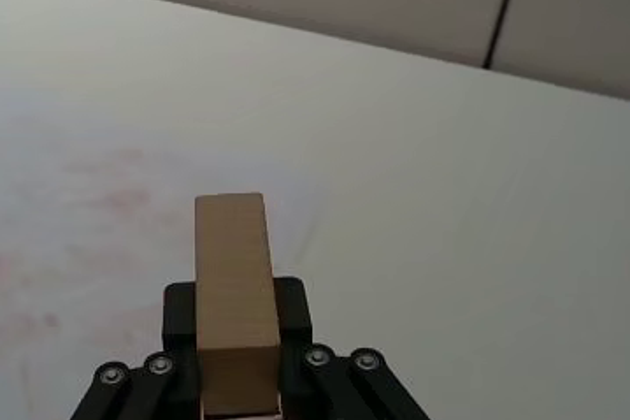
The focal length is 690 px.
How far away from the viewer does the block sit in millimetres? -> approximately 162 millimetres
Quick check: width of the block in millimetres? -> approximately 19 millimetres
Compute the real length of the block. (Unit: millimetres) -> approximately 54 millimetres
